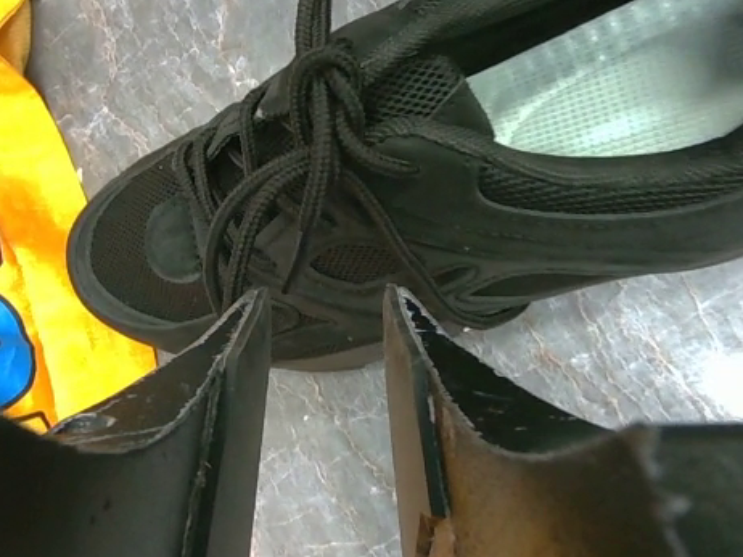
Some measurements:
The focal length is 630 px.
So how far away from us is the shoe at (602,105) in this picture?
17.8 centimeters.
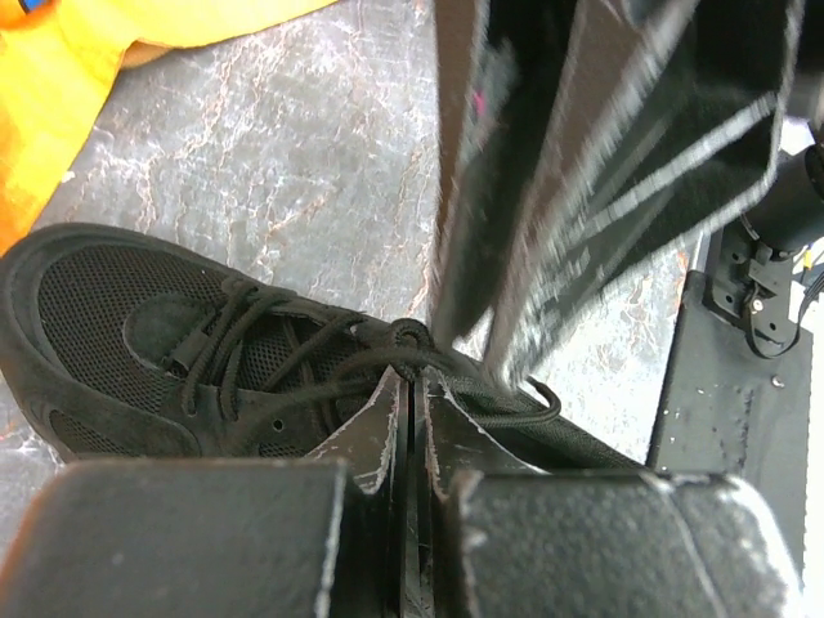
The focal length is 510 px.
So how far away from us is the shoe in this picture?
16.6 centimeters.
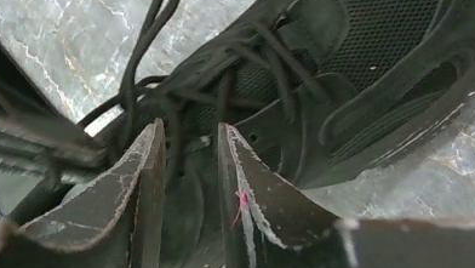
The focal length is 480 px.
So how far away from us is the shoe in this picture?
18.1 centimeters.
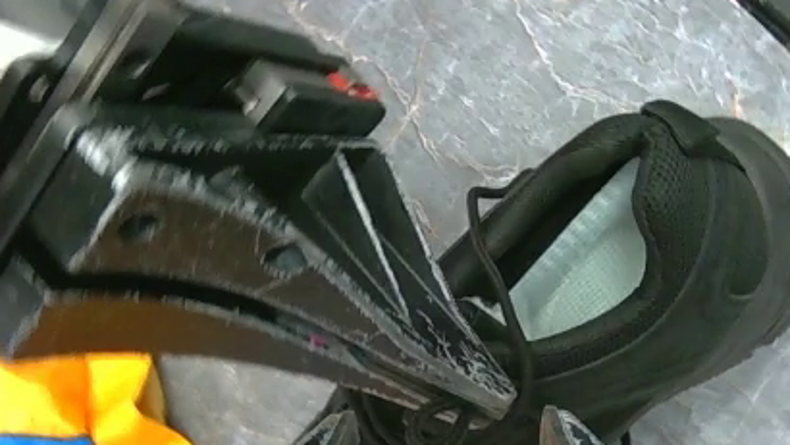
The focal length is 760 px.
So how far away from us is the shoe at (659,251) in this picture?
21.7 centimeters.
